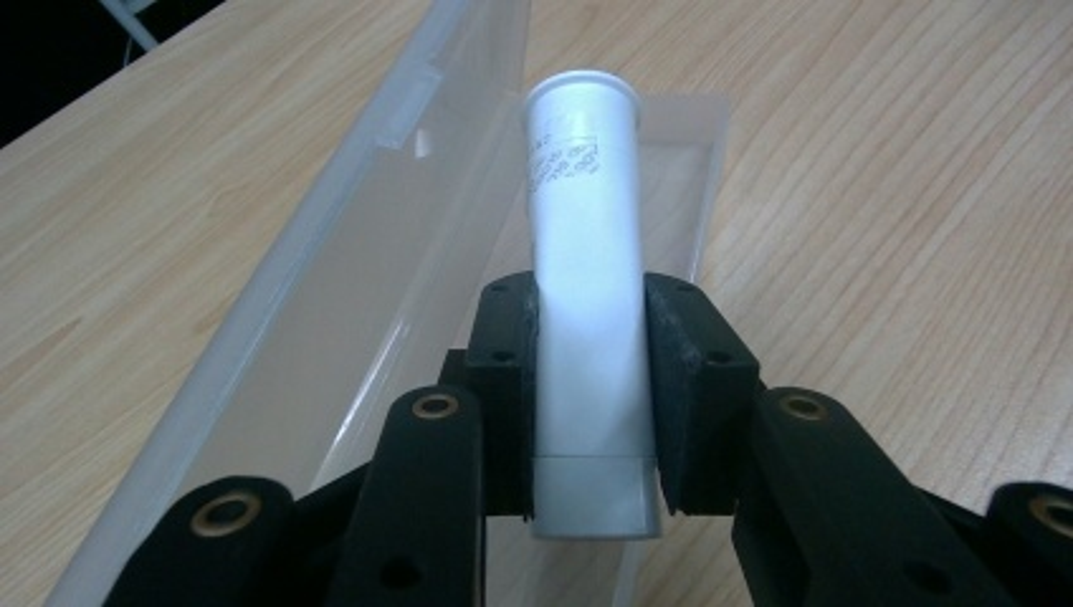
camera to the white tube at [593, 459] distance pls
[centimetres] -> 8.6 cm.
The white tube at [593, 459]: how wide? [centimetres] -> I'd put it at 1.8 cm.
